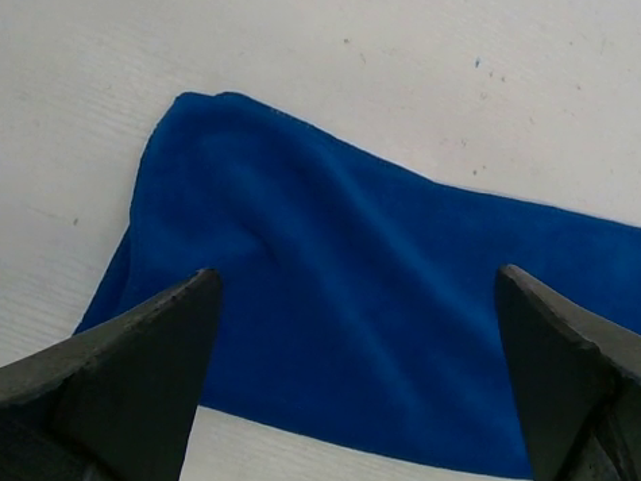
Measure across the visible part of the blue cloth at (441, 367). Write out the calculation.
True span: about 14.8 cm
Edges: (414, 461), (491, 195)
Span in the image = sqrt((491 - 414)^2 + (461 - 195)^2) = 277 px
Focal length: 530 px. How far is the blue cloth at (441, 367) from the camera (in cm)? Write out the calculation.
Depth = focal length * true span / span in the image = 530 * 14.8 / 277 = 28.3 cm
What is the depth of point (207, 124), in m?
0.257
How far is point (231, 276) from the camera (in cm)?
25.6
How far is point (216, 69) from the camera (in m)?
0.261
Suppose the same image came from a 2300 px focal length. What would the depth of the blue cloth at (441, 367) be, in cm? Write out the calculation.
Depth = focal length * true span / span in the image = 2300 * 14.8 / 277 = 122.9 cm
